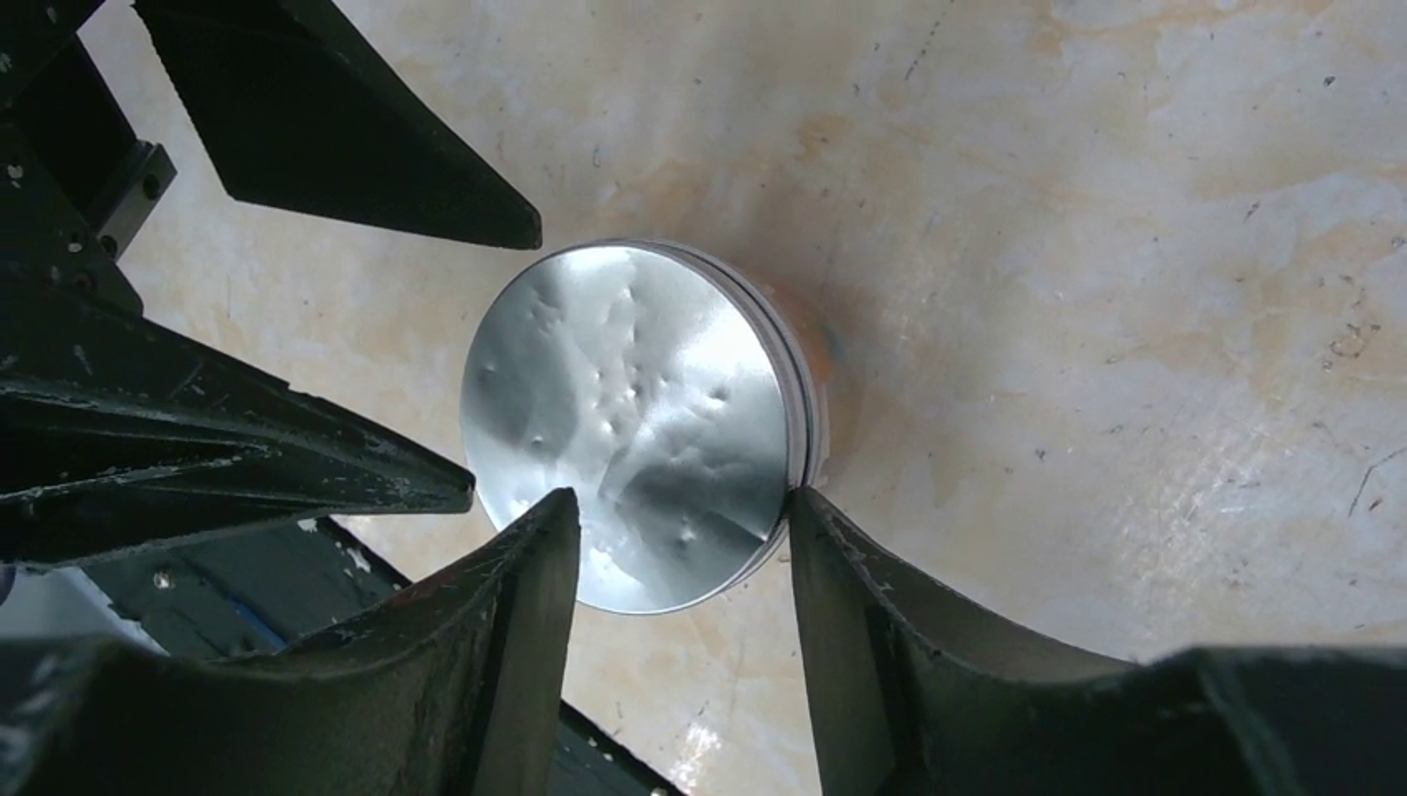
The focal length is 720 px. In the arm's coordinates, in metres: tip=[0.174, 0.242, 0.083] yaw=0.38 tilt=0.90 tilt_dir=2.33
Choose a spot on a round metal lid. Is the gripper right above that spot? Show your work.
Round metal lid: pixel (623, 407)
Spot straight below the gripper: (684, 501)
Offset right in the picture ≈ -0.014 m
Offset up in the picture ≈ 0.019 m
Picture right, in the arm's axes = (cos(yaw), sin(yaw)) = (cos(0.38), sin(0.38)) = (0.929, 0.371)
Picture up, in the arm's axes = (-sin(yaw), cos(yaw)) = (-0.371, 0.929)
Move = offset right * picture right + offset up * picture up = -0.014 * (0.929, 0.371) + 0.019 * (-0.371, 0.929) = (-0.020, 0.012) m
Goal = tip + move = (0.174, 0.242) + (-0.020, 0.012) = (0.154, 0.254) m
Distance to move = sqrt((-0.020)^2 + 0.012^2) = 0.023 m
Lined up (within 0.02 m)? 0.023 >= 0.02, so no
